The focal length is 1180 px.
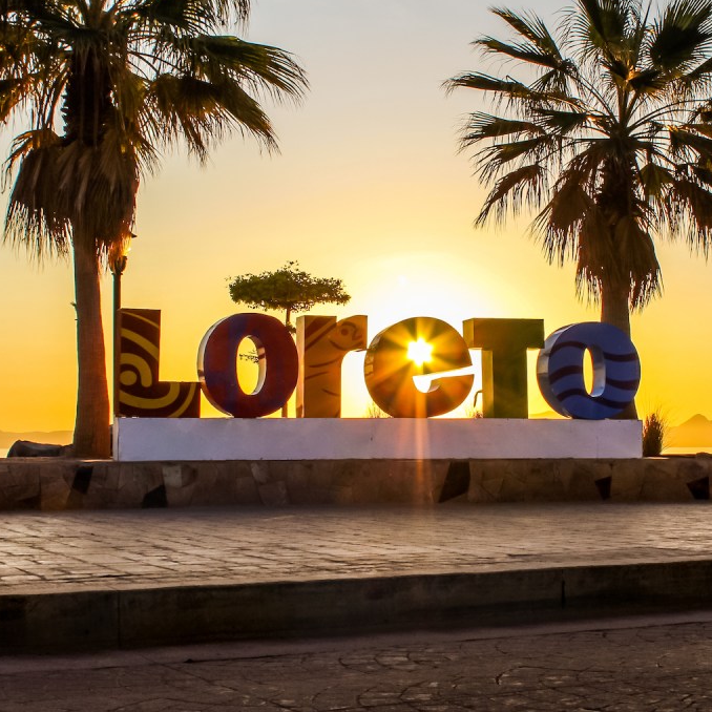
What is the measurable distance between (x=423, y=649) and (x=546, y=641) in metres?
0.68

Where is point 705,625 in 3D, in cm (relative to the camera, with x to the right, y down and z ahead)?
(193, 149, 652)

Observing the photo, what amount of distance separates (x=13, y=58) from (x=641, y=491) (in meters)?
11.0

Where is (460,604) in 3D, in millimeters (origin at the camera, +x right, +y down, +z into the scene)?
(579, 1376, 6539)

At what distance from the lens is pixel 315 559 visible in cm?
747

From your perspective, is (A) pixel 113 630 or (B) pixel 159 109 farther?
(B) pixel 159 109

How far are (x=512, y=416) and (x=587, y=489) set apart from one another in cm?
142

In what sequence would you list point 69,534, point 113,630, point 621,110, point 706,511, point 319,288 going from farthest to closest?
1. point 319,288
2. point 621,110
3. point 706,511
4. point 69,534
5. point 113,630

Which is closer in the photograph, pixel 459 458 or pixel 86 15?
pixel 459 458

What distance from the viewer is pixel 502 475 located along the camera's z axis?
1449 centimetres

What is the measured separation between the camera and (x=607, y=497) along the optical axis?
1499 centimetres

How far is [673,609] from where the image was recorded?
713cm

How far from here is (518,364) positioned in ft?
51.7

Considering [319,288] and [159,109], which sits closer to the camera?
[159,109]

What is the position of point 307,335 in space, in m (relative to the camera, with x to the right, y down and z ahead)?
(-0.62, -0.26, 14.95)

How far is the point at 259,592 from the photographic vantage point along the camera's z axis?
6.10 meters

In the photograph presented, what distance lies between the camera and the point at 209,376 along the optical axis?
13931mm

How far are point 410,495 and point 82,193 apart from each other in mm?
6667

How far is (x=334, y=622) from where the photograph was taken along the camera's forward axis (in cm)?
622

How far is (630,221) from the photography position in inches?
826

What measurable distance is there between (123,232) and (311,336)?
161 inches

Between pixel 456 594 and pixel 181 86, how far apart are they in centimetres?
1275

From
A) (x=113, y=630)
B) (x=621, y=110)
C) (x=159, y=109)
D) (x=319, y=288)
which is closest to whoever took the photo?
(x=113, y=630)
